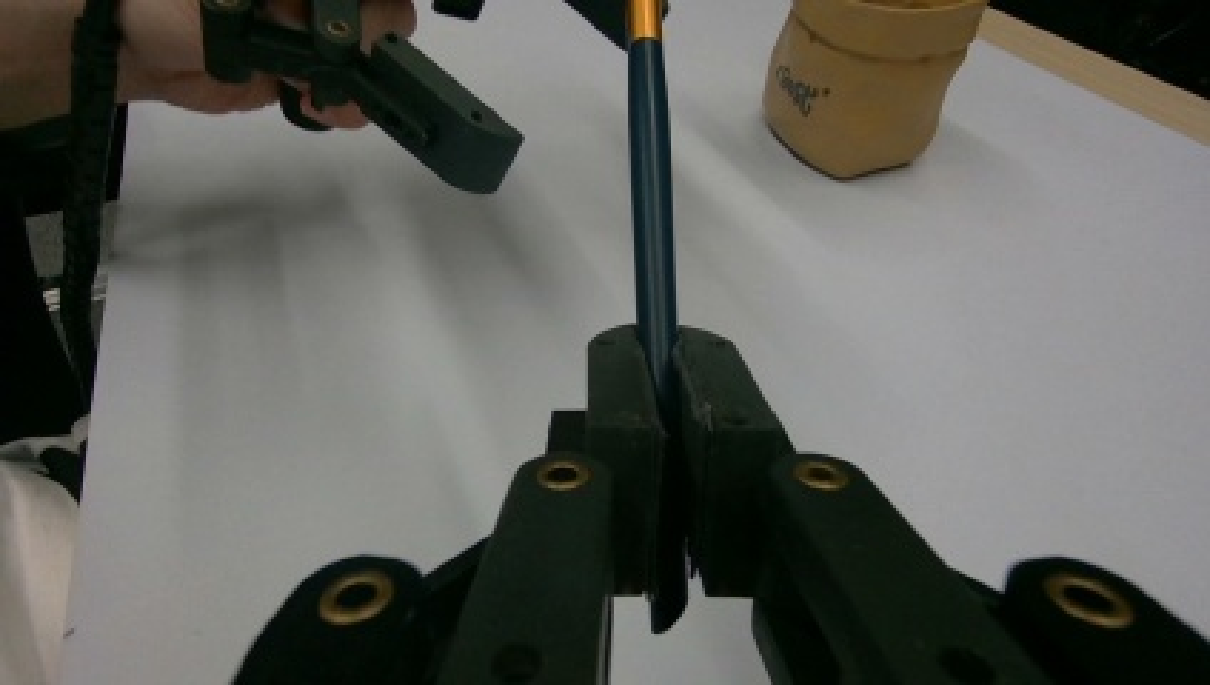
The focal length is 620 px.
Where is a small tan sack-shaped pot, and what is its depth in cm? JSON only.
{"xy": [868, 52], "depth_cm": 24.6}
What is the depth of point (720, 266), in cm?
25.0
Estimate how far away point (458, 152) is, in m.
0.158
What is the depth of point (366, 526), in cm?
17.7
